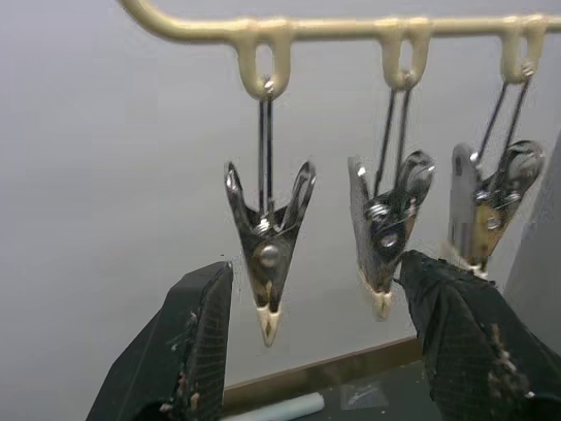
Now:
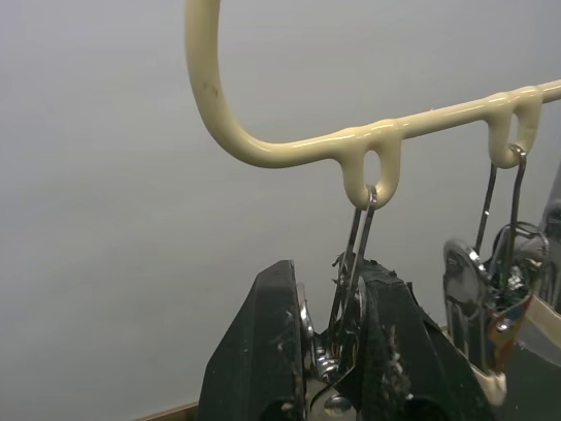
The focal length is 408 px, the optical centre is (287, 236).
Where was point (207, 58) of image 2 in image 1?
moved
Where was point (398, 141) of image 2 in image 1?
moved
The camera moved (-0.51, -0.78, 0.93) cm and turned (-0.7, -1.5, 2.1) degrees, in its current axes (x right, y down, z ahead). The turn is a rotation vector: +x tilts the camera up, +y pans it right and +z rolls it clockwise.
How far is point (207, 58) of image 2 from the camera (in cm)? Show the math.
Match in image 1: it moved, so can't triangulate
Estimated depth ≈ 7.1 cm
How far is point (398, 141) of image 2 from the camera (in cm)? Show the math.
Match in image 1: it moved, so can't triangulate
Estimated depth ≈ 9.7 cm
